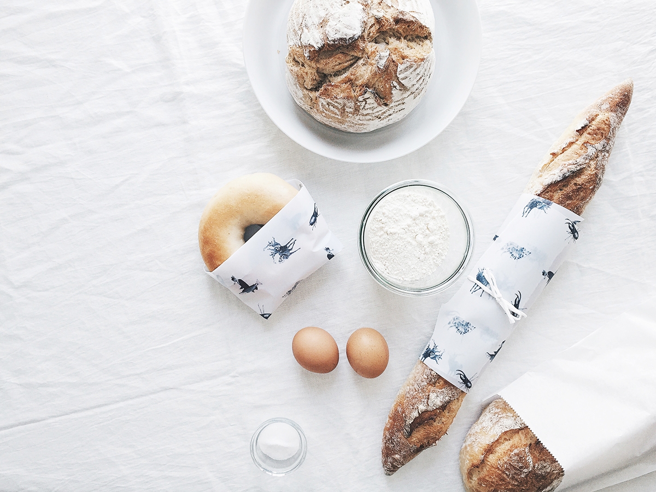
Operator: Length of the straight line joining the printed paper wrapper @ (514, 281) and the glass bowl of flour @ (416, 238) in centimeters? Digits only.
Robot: 10.4
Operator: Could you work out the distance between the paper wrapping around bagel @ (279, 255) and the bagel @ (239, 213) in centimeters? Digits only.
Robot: 5.7
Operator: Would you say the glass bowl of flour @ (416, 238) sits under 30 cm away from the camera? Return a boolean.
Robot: false
